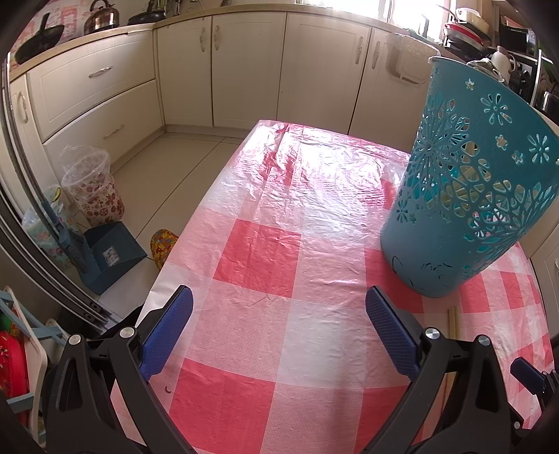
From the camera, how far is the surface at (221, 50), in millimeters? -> Roughly 760 millimeters from the viewpoint.
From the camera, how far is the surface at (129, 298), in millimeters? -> Roughly 514 millimeters from the viewpoint.
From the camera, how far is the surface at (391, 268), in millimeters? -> Roughly 160 millimeters from the viewpoint.
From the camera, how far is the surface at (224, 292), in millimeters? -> Roughly 132 millimeters from the viewpoint.
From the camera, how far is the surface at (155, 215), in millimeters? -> Roughly 747 millimeters from the viewpoint.
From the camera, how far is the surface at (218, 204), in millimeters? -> Roughly 180 millimeters from the viewpoint.
